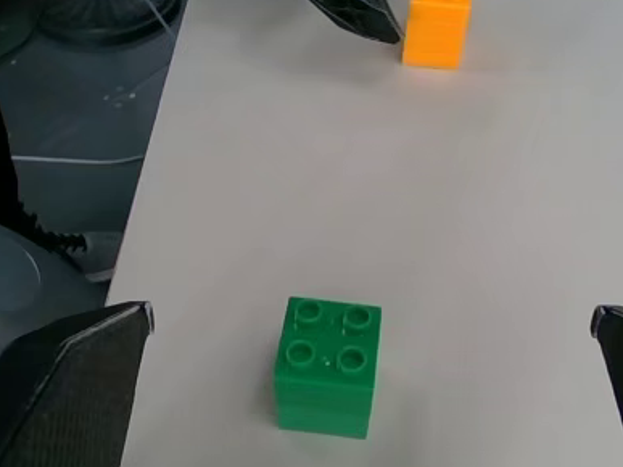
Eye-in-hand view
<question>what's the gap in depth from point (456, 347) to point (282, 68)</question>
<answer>11.8 centimetres</answer>
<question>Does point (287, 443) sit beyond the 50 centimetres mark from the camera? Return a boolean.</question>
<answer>False</answer>
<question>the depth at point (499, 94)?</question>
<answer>33.2 centimetres</answer>
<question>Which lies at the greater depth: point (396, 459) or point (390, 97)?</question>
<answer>Point (390, 97)</answer>
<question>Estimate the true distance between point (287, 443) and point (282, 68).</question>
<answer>21.0 centimetres</answer>
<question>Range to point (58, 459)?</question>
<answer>6.7 centimetres</answer>
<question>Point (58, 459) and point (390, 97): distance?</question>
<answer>28.5 centimetres</answer>
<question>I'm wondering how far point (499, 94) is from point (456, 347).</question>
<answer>16.0 centimetres</answer>
